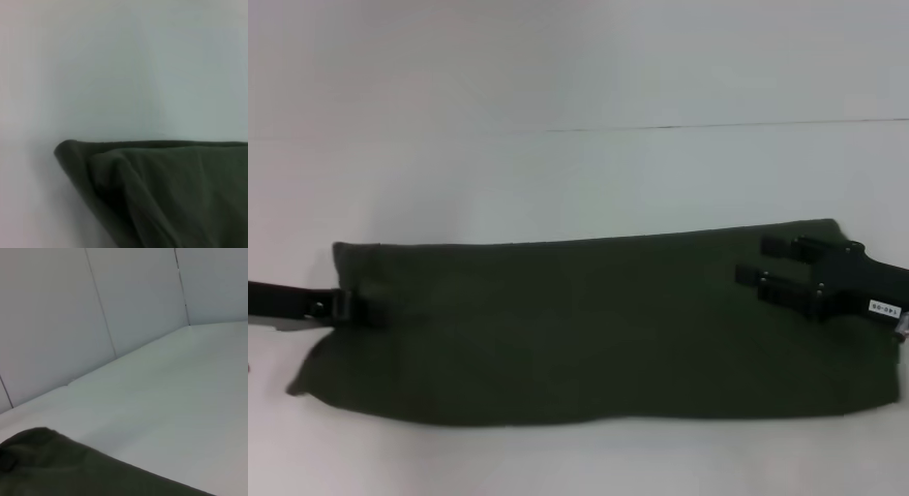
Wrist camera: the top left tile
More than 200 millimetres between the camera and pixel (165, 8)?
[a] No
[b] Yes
[b]

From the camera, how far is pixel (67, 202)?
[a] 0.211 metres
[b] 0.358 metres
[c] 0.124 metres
[a]

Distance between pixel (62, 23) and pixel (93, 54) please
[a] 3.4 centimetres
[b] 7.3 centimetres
[a]

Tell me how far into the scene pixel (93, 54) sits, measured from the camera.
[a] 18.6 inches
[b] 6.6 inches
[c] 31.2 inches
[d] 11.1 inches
[d]

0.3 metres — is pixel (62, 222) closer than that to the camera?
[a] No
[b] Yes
[b]

